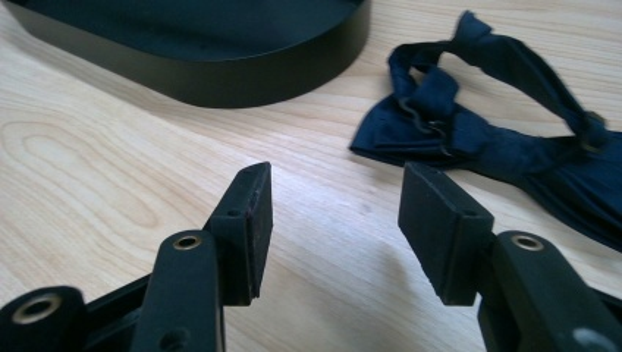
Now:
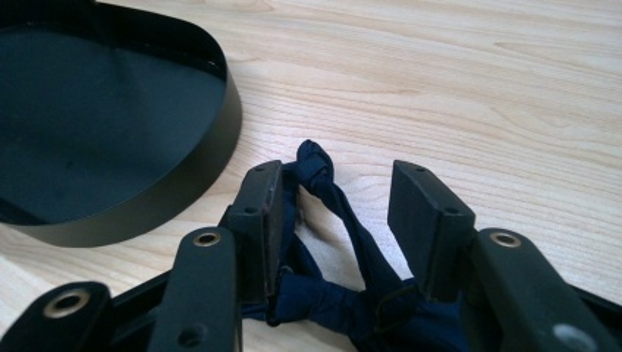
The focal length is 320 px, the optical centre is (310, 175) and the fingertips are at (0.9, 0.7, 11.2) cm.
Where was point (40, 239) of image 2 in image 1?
[179, 100]
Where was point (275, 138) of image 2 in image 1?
[404, 38]
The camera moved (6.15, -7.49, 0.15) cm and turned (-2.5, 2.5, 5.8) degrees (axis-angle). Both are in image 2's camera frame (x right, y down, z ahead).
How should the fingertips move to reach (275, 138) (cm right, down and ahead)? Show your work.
In image 1: (404, 38)
Lens distortion: small
With the camera's turn undone = (404, 38) rotated by (2.5, -2.5, -5.8) degrees = (376, 15)
Shift in y = 15 − 138 = -123 px
Pixels from centre = 15 − 175 = -160 px
Depth = (focal length × move down − pixels from centre × move ahead) / shift = (320 × (-7.49) − (-160) × 0.15) / (-123) = (-2396.8 − (-24)) / (-123) = -2372.8 / (-123) = 19.3 cm
Right of the camera = (x − centre x) × depth / focal length = (275 − 310) × 19.3 / 320 = -2.1 cm
Down from the camera = (y − centre y) × depth / focal length = (138 − 175) × 19.3 / 320 = -2.2 cm
Offset = (right, down, depth) − fingertips = (-2.1, -2.2, 19.3) − (0.9, 0.7, 11.2) = (-3.0, -2.9, 8.1) cm
Between the fingers? no
